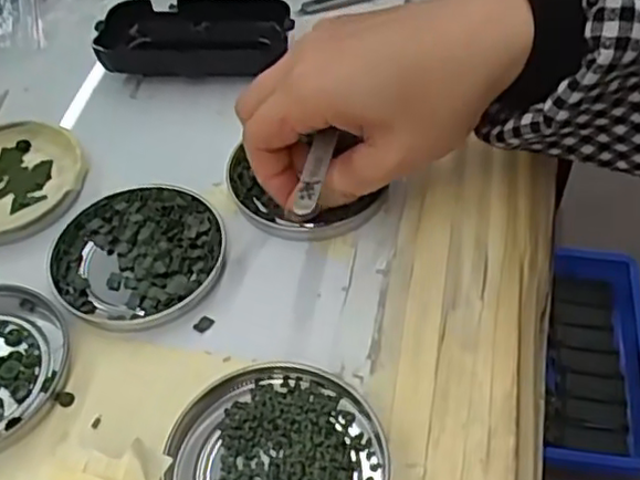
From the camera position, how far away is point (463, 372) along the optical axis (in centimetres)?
28.6

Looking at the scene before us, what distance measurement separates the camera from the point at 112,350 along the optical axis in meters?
0.30

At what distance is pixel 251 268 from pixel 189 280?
0.092ft

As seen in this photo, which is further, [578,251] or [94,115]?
[578,251]

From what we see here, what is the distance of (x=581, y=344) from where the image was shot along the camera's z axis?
1.17 m

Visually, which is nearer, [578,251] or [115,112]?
[115,112]

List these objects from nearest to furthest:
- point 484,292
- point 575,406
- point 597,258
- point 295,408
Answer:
1. point 295,408
2. point 484,292
3. point 575,406
4. point 597,258

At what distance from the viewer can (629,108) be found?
306 millimetres

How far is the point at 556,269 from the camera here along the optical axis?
48.00 inches

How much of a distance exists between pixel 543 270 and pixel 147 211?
18.5 cm

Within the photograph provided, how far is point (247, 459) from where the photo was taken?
0.27m

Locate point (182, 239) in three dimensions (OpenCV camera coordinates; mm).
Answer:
(-63, 0, 331)

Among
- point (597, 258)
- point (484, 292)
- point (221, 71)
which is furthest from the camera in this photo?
point (597, 258)

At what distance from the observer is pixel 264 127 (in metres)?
0.31

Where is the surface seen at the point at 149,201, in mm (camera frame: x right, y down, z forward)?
(-82, -18, 344)

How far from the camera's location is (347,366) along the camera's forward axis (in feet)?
0.96

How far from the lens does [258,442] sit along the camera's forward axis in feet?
0.89

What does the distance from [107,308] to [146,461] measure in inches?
3.79

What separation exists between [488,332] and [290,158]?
119mm

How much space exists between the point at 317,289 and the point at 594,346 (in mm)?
957

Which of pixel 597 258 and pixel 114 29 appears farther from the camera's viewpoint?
pixel 597 258

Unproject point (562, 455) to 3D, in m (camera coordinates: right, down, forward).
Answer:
(0.329, 0.292, 0.996)

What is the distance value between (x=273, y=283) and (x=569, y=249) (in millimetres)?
1011
